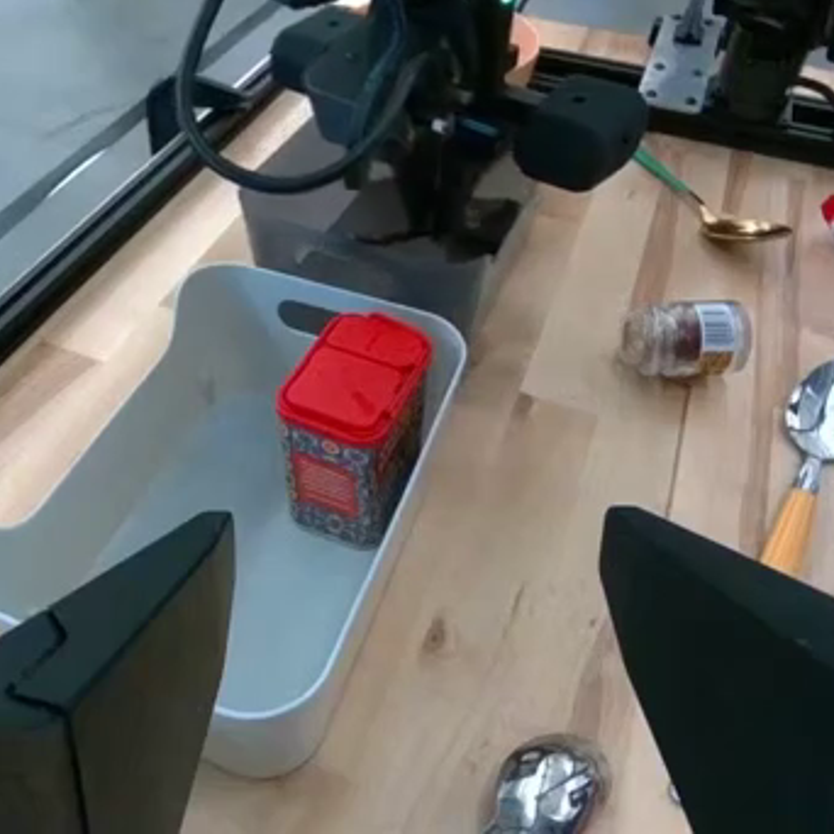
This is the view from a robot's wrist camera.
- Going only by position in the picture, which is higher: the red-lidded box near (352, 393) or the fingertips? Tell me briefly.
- In the picture, the red-lidded box near (352, 393) appears higher than the fingertips.
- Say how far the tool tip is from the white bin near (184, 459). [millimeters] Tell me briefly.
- 301mm away.
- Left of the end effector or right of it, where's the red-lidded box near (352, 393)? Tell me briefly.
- That's left.
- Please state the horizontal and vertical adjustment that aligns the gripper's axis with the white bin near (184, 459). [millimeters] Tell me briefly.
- It's 94mm left and 106mm down.
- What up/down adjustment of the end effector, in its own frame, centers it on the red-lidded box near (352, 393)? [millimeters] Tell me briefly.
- Go 48mm down.
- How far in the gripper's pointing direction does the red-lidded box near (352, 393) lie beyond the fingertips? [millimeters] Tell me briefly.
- Around 199mm to go.
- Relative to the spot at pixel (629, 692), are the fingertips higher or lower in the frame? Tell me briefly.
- In the frame, the fingertips appear higher than the spot at pixel (629, 692).
